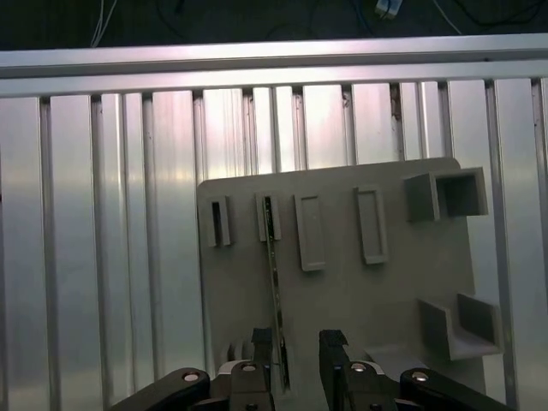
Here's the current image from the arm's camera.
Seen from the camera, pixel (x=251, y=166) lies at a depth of eleven inches.
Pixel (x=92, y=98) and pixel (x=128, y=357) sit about eight inches from each other.
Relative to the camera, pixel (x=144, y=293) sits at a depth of ten inches.
